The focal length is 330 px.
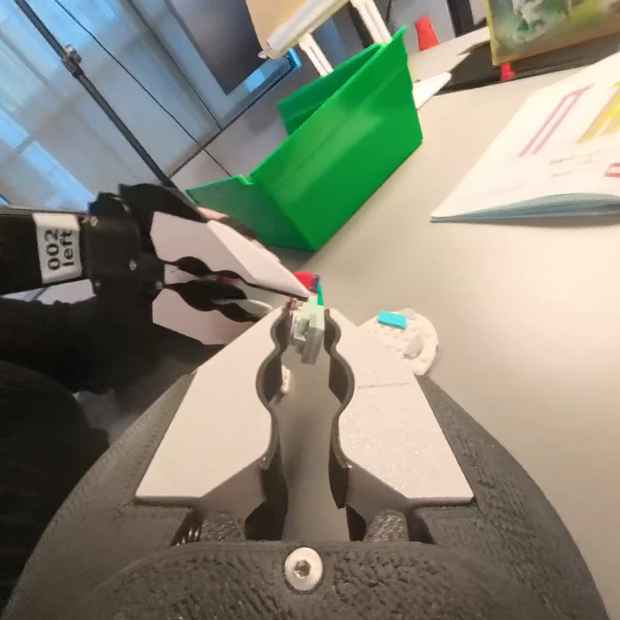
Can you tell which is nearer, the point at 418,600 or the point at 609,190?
the point at 418,600

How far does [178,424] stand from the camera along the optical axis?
7.7cm

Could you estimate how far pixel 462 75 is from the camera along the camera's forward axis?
478 millimetres

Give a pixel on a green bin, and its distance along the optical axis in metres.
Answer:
(339, 168), 0.344 metres

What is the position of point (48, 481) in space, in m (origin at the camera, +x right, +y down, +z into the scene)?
(-0.174, 0.115, 0.208)

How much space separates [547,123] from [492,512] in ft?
1.025

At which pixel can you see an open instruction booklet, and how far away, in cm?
[578,152], 21.8 cm

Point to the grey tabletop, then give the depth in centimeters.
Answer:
(510, 330), 17.1 centimeters

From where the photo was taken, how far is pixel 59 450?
0.230 m

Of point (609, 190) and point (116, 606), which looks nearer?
point (116, 606)

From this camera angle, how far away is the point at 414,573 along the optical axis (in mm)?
46

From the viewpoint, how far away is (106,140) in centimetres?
249.2

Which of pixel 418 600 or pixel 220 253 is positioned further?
pixel 220 253

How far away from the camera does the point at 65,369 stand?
1.093 feet

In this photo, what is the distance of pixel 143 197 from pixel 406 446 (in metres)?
0.191

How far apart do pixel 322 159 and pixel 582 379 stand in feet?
0.910

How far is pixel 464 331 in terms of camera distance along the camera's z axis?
0.186 metres

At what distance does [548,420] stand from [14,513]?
0.937 feet

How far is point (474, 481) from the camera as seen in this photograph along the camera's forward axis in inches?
2.51

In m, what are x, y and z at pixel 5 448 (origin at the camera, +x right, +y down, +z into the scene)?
(-0.196, 0.090, 0.203)
